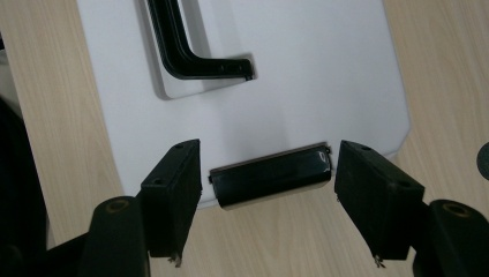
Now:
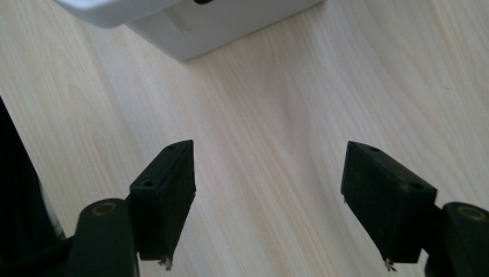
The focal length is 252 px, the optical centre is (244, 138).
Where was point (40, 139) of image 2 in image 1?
[65, 214]
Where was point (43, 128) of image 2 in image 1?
[69, 205]
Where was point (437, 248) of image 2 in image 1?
on the gripper
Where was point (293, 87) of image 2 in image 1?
[283, 204]
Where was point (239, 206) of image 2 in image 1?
out of view
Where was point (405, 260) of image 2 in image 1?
on the gripper
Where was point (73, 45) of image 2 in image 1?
[108, 140]
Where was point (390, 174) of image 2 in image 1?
on the gripper
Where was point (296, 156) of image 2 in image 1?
[278, 260]
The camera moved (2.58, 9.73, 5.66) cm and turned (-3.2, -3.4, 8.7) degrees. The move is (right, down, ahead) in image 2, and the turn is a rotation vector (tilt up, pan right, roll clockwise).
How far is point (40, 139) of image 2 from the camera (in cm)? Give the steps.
Same point in image 1: (65, 214)
Lens distortion: small
Without the rotation = (65, 214) rotated by (3.2, 3.4, -8.7) degrees = (101, 220)
Parallax in y = 220 - 139 = 81 px
Pixels from centre = 220 - 138 = 82 px
Depth = (focal length · move down - pixels from centre · move ahead) / parallax = (252 · 9.73 - 82 · 5.66) / 81 = (2451.96 - 464.12) / 81 = 1987.84 / 81 = 24.5 cm
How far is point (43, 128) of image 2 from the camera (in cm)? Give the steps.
Same point in image 1: (69, 205)
Lens distortion: small
Without the rotation = (69, 205) rotated by (3.2, 3.4, -8.7) degrees = (103, 211)
Parallax in y = 211 - 128 = 83 px
Pixels from centre = 211 - 138 = 73 px
Depth = (focal length · move down - pixels from centre · move ahead) / parallax = (252 · 9.73 - 73 · 5.66) / 83 = (2451.96 - 413.18) / 83 = 2038.78 / 83 = 24.6 cm
